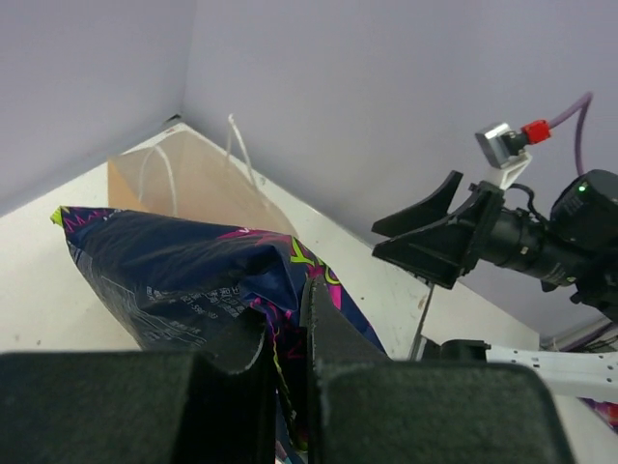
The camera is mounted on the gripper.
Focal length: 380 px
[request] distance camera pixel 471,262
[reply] 353mm
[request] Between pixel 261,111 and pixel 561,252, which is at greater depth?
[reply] Pixel 261,111
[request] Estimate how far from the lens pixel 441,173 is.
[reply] 751mm
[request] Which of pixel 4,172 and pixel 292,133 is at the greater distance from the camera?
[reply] Pixel 292,133
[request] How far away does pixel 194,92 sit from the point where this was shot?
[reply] 888mm
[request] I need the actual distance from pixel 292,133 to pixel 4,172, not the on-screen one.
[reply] 523mm
